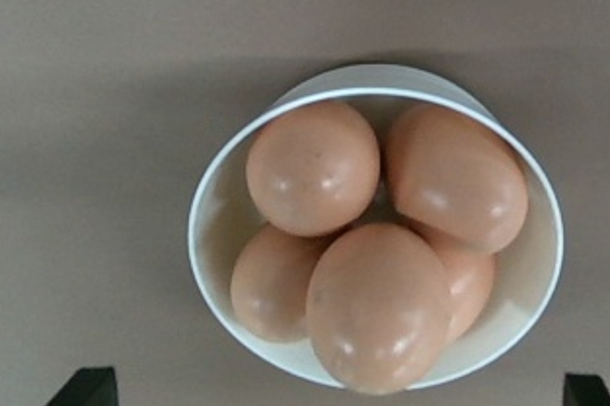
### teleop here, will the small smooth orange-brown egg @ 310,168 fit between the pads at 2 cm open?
no

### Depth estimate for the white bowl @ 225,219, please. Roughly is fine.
approximately 25 cm

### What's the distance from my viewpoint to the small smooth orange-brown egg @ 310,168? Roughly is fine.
approximately 22 cm

